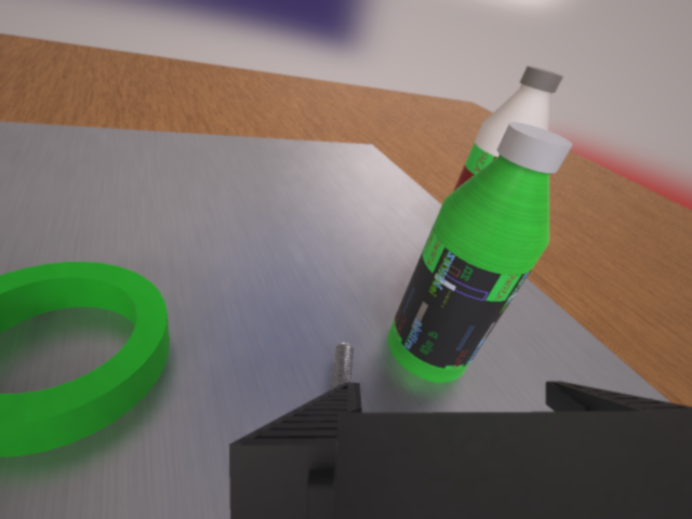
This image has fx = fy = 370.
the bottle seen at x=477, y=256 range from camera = 7in.
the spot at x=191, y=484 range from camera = 6in.
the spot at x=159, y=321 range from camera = 8in.
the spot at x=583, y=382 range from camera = 11in.
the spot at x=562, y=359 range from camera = 11in.
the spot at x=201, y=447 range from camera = 7in.
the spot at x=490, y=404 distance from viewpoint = 9in.
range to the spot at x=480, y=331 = 8in.
